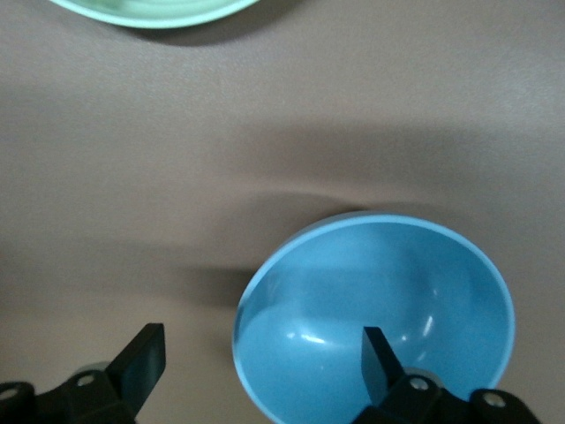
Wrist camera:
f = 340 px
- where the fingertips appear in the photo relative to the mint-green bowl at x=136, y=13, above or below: below
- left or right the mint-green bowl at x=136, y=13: left
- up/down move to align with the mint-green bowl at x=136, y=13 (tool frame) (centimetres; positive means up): 15.5
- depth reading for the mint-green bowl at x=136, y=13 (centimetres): 15.5
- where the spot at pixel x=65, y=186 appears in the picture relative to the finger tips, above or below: above
